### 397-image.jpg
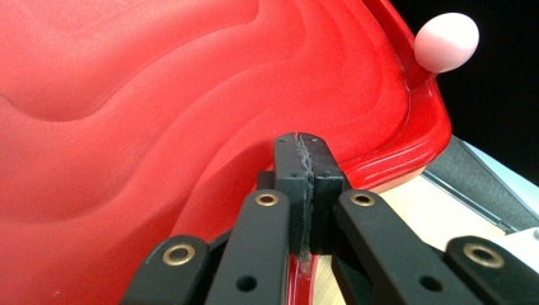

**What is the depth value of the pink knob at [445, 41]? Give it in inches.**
6 inches.

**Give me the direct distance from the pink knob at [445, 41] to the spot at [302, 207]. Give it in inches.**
6 inches.

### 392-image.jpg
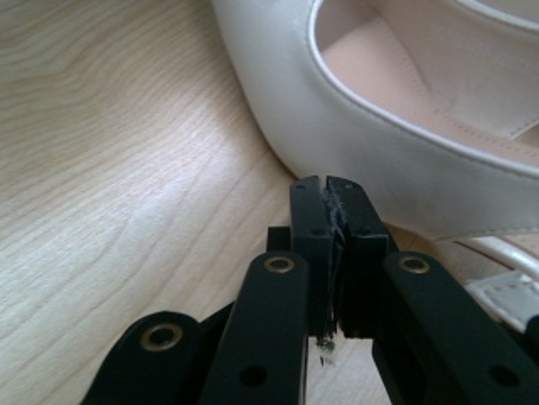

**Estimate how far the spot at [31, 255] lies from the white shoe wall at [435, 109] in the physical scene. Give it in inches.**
6 inches.

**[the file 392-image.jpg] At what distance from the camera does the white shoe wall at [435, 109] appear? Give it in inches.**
6 inches.

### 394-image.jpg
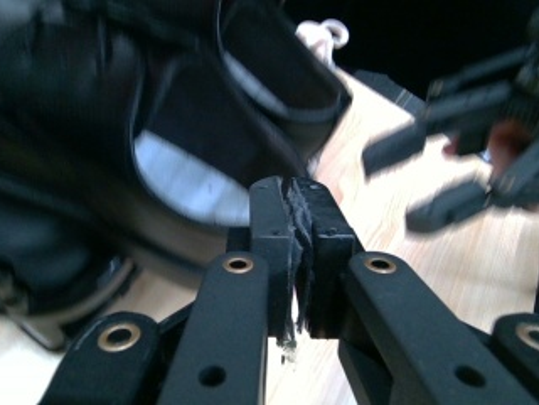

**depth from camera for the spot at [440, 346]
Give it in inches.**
2 inches.

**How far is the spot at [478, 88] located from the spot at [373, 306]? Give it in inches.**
8 inches.

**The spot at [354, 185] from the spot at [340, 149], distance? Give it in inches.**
2 inches.

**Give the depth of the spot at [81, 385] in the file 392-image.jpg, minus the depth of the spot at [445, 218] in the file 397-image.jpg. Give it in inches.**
-16 inches.

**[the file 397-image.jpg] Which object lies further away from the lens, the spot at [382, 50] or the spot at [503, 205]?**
The spot at [503, 205].

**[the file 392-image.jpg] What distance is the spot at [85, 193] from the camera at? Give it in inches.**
4 inches.

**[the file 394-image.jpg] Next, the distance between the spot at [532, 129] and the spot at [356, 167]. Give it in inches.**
10 inches.

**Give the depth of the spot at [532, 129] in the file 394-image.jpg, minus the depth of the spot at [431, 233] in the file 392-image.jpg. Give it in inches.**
4 inches.

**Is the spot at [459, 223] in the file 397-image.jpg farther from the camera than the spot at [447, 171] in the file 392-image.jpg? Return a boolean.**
True

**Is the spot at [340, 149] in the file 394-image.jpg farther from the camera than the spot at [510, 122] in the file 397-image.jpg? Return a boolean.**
False

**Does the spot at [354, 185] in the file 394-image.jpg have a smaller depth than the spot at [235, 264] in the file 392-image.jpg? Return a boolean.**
False

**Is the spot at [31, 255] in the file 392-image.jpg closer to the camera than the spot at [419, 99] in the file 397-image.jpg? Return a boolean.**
True

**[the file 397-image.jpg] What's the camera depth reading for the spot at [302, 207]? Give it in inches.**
3 inches.

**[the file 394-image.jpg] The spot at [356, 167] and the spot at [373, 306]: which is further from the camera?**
The spot at [356, 167].

